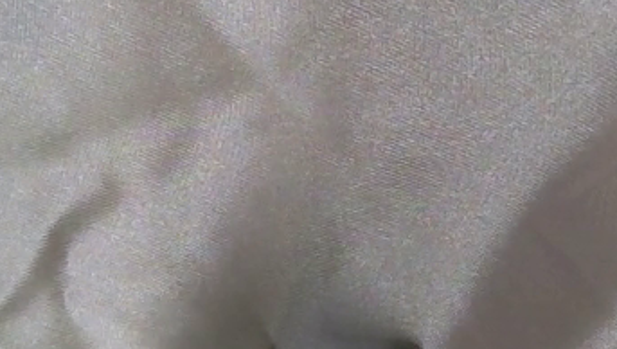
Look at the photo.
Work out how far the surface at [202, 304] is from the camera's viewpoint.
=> 14.0 cm
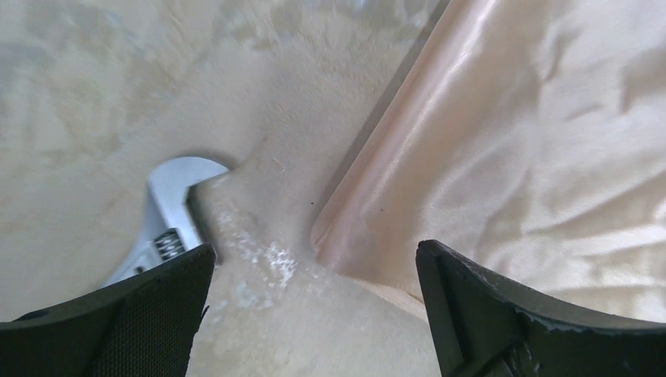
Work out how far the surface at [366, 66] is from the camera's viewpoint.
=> 18.6 cm
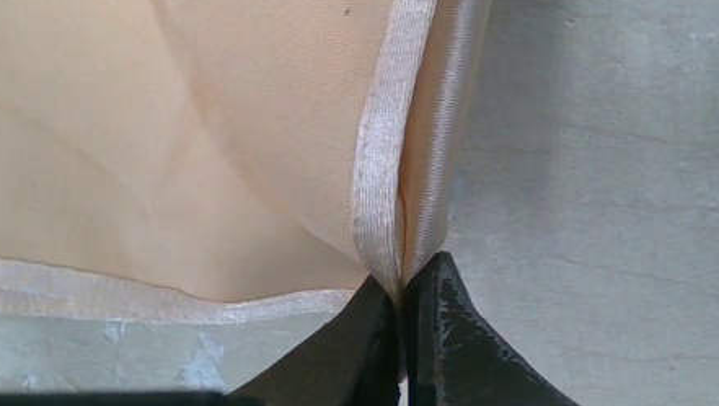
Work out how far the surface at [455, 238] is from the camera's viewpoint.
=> 20.2 cm
